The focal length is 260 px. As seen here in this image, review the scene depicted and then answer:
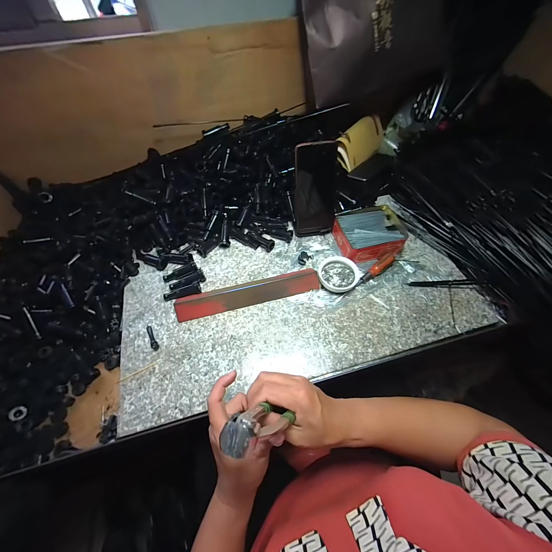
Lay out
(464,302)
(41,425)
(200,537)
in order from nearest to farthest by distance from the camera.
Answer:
(200,537) < (41,425) < (464,302)

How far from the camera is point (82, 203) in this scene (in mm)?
608

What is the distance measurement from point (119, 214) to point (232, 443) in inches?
20.60

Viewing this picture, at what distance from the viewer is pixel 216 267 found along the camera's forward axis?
0.518 metres

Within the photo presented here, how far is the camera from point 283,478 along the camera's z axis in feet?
1.705

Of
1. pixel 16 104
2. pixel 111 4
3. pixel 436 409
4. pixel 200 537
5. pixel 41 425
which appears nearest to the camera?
pixel 200 537

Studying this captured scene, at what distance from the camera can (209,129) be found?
24.25 inches

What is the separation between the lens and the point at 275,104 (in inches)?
24.53

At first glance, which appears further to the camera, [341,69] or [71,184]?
[71,184]

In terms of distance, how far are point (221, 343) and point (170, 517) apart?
924 mm

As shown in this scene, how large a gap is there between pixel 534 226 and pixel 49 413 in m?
0.875

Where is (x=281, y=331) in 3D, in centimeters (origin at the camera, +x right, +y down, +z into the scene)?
(0.9, 9.5, 44.2)

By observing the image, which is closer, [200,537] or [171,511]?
[200,537]

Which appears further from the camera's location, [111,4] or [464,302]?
[111,4]

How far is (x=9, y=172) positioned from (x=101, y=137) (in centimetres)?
22.3

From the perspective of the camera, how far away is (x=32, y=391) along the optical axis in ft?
1.282

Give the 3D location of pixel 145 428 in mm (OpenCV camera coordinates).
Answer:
(-187, 218, 365)

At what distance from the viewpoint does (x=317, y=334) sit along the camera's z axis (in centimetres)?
43.8

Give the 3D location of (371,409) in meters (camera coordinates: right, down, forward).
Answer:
(0.117, 0.165, 0.315)

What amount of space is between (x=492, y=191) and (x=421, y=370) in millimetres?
600

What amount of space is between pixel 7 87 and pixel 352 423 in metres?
0.850

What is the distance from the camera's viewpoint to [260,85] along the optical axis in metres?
0.585

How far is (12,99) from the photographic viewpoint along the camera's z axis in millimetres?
518
